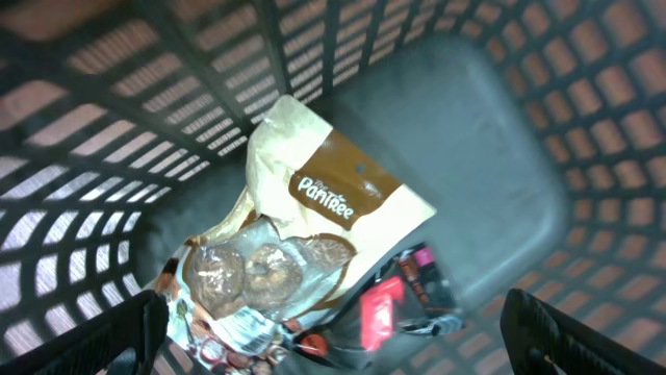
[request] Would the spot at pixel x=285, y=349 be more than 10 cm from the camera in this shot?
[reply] yes
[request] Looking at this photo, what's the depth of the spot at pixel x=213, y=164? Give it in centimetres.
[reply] 27.4 cm
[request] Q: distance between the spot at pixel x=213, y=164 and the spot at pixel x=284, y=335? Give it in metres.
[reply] 0.151 m
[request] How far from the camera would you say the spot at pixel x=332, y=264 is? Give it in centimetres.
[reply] 27.2 cm
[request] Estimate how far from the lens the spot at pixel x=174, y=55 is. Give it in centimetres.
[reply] 13.4 cm
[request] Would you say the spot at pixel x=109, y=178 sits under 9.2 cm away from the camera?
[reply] no
